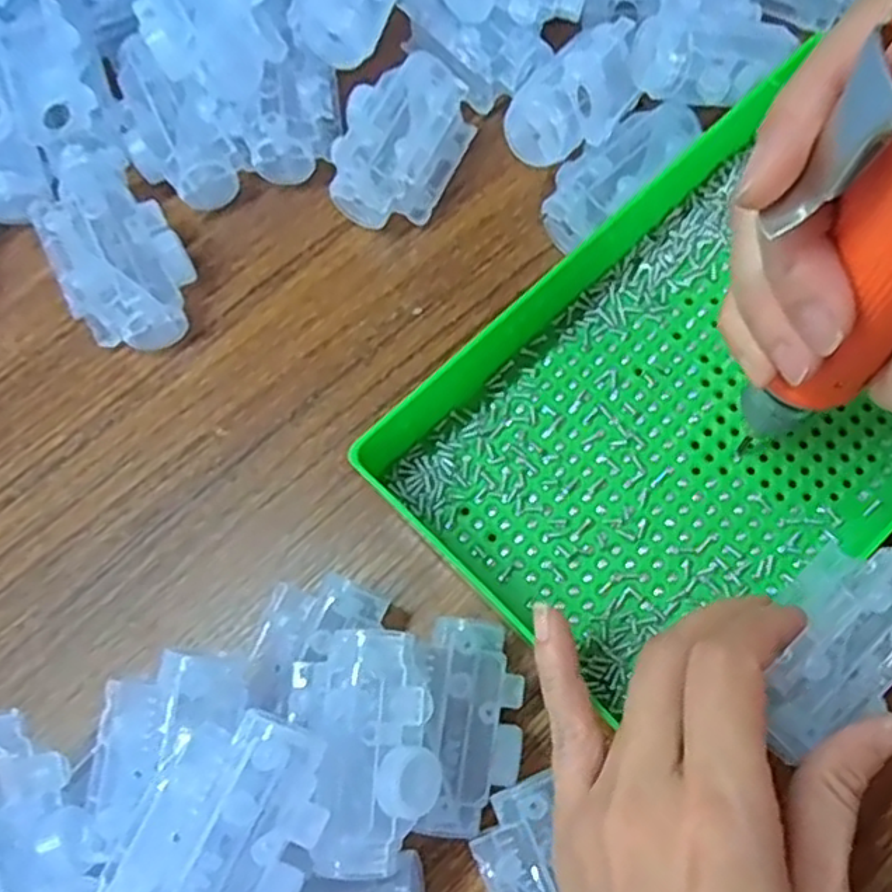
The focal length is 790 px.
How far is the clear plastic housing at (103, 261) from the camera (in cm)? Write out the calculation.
Opposite edges: (63, 149), (162, 348)
Actual span: about 8.7 cm
Span in the image = sqrt((162 - 63)^2 + (348 - 149)^2) = 222 px
Distance = focal length * actual span / span in the image = 790 * 8.7 / 222 = 31.0 cm
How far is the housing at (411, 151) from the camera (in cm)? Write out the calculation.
Opposite edges: (415, 51), (416, 225)
Actual span: about 7.1 cm
Span in the image = sqrt((416 - 415)^2 + (225 - 51)^2) = 174 px
Distance = focal length * actual span / span in the image = 790 * 7.1 / 174 = 32.2 cm
